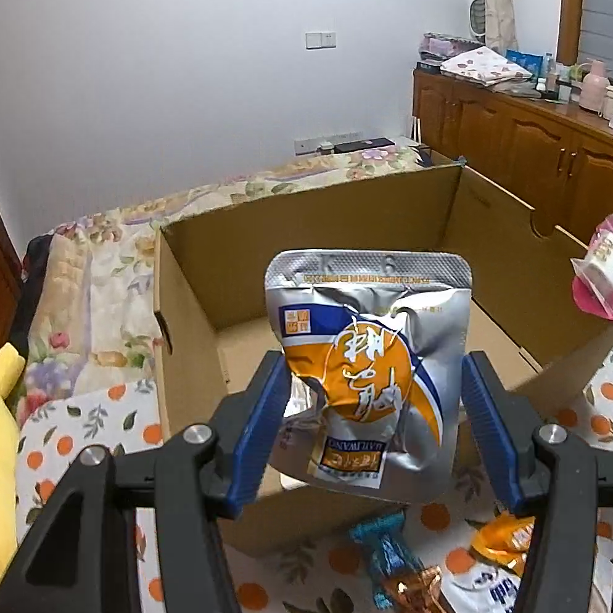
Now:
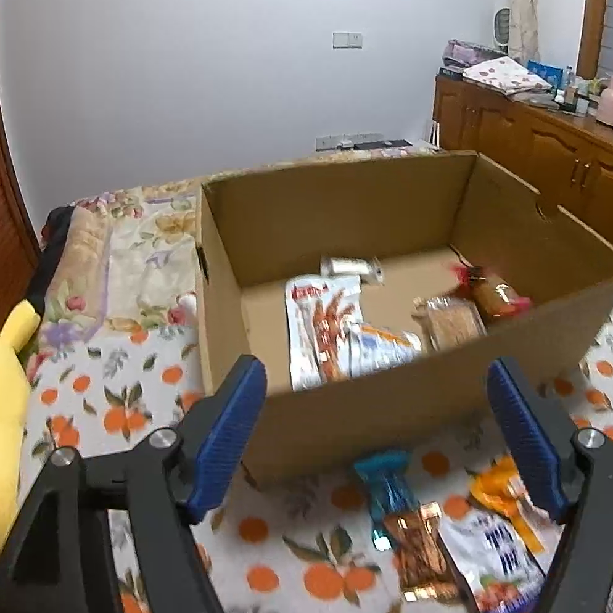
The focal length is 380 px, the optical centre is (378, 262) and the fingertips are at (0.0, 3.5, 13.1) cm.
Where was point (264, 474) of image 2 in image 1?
[257, 542]
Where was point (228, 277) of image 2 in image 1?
[198, 324]
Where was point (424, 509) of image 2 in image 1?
[425, 571]
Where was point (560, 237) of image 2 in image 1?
[558, 256]
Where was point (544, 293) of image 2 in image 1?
[543, 315]
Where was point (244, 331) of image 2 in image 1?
[222, 382]
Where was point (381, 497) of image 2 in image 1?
[379, 560]
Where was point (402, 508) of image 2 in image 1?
[402, 569]
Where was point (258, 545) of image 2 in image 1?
[258, 611]
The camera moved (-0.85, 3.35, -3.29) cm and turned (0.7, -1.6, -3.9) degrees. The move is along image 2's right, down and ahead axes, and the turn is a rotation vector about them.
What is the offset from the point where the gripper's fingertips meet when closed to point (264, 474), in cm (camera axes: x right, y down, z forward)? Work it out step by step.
Match in image 1: (257, 542)
Lens distortion: too large to triangulate
Depth ≈ 20.0 cm
Right of the camera ≈ -7.0 cm
Down from the camera ≈ 13.1 cm
Offset = (right, down, depth) − fingertips = (-7.0, 13.1, 20.0) − (0.0, 3.5, 13.1) = (-7.0, 9.6, 6.9) cm
Between the fingers? no
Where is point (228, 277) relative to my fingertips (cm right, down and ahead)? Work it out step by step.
Match in image 1: (198, 324)
Lens distortion: too large to triangulate
Depth ≈ 32.5 cm
Right of the camera ≈ -13.6 cm
Down from the camera ≈ 1.4 cm
Offset = (right, down, depth) − fingertips = (-13.6, 1.4, 32.5) − (0.0, 3.5, 13.1) = (-13.6, -2.1, 19.4) cm
Between the fingers? no
